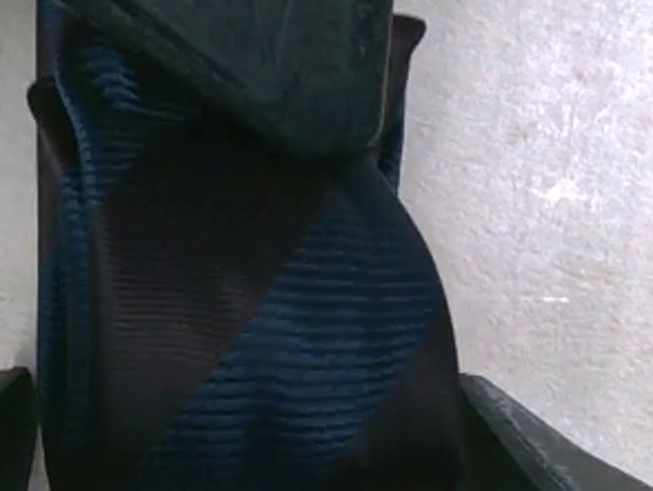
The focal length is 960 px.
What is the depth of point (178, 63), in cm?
10.6
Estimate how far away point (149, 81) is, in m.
0.118
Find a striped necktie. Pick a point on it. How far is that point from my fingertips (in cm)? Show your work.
Where the fingertips would meet: pixel (238, 393), depth ≈ 14.8 cm
Striped necktie: pixel (249, 398), depth ≈ 11.2 cm
Ahead = object depth - fingertip depth = 11.2 - 14.8 = -3.6 cm
Right of the fingertips ≈ 0.3 cm
Down from the fingertips ≈ -0.5 cm
Total distance = √(ahead² + right² + down²) = √((-3.6)² + 0.3² + (-0.5)²) = 3.6 cm
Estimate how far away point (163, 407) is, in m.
0.109
